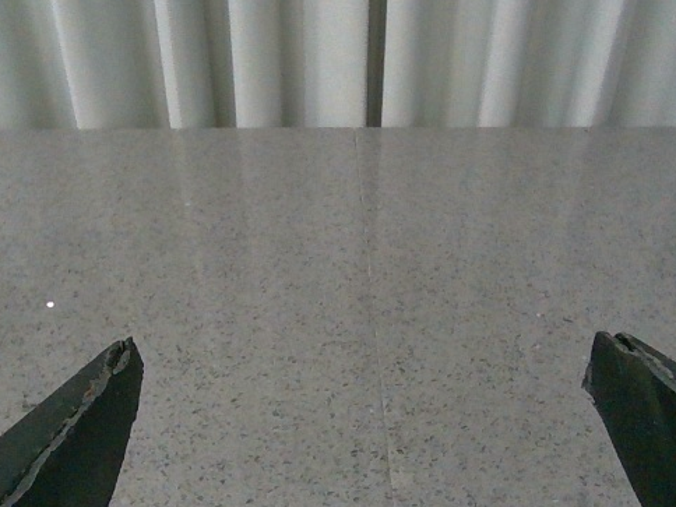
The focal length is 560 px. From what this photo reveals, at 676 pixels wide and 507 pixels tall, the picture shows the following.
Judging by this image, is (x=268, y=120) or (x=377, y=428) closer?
(x=377, y=428)

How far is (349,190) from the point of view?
1.707 feet

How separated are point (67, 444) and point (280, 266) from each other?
1.115 ft

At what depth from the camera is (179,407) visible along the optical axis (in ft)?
0.975

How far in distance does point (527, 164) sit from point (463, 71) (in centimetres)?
16.2

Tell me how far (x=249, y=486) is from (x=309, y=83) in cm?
52.3

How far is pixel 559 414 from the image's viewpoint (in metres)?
0.303

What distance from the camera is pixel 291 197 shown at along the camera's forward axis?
0.507 m

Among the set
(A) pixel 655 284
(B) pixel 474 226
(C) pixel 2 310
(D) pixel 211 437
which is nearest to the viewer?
(D) pixel 211 437

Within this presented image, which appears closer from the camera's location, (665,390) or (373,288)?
(665,390)

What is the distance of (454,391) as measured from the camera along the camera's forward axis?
0.314 m

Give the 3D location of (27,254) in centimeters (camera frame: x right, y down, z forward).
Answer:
(-24.1, 0.1, 41.6)

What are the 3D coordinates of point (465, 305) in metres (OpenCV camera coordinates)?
(0.085, 0.034, 0.379)

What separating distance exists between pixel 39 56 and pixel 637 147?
713mm

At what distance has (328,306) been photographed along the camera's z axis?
37.4 cm

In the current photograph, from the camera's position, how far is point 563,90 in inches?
27.12

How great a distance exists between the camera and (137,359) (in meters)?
0.098

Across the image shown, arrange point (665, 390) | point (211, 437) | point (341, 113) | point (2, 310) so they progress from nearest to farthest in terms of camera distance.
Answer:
point (665, 390) < point (211, 437) < point (2, 310) < point (341, 113)

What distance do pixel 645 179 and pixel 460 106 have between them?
23.2cm

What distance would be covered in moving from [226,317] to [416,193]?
23.4cm

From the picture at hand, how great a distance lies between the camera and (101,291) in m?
0.381

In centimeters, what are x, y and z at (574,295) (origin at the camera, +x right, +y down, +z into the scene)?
(16.2, 2.8, 39.2)
